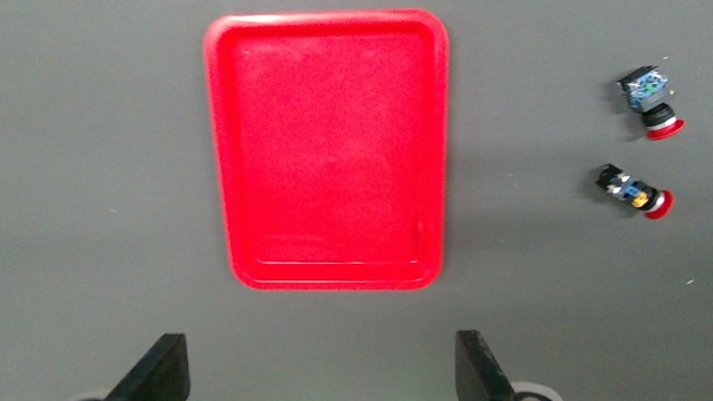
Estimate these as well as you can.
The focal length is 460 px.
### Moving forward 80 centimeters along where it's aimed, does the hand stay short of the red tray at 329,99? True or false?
False

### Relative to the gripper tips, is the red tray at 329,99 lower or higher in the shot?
Higher

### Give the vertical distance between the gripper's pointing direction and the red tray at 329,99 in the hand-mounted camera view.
Up 13.3 centimeters

